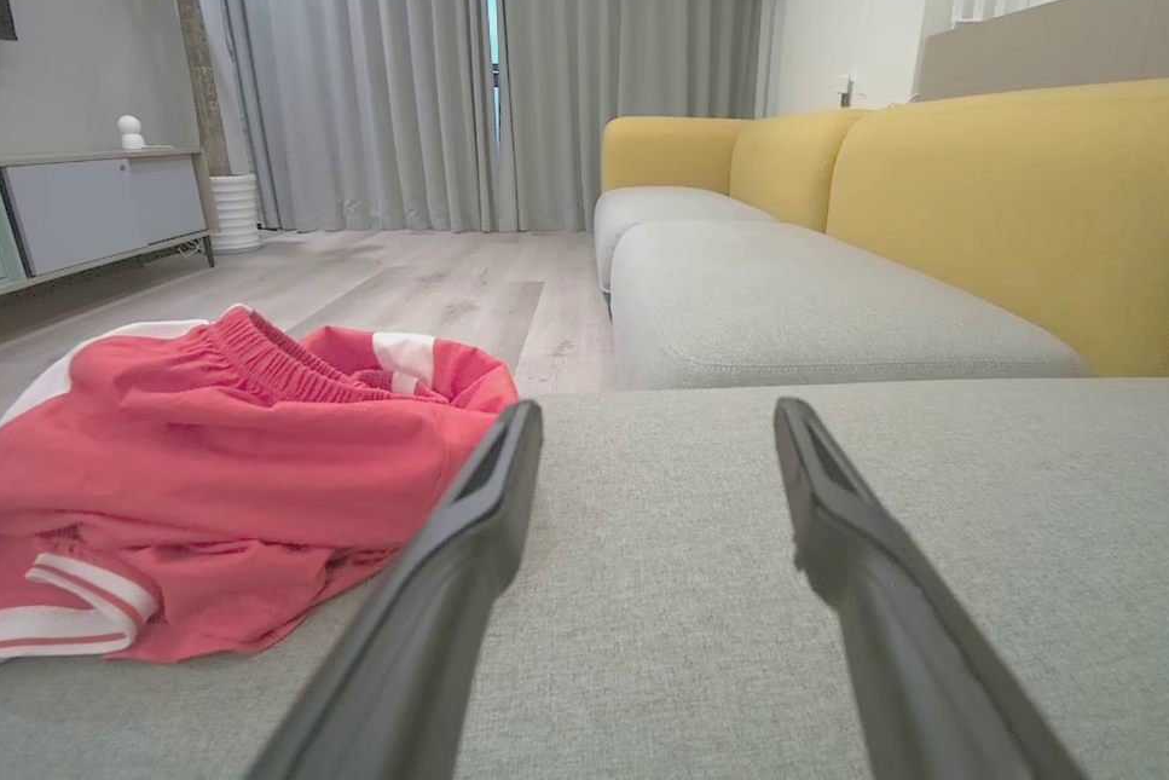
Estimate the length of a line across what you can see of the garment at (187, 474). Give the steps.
True size: about 14.1 cm
Edge pixels: (165, 321), (214, 652)
Apparent size = sqrt((214 - 165)^2 + (652 - 321)^2) = 335 px
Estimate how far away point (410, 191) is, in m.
3.60
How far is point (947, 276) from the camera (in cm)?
111.5
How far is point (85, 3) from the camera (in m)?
2.21
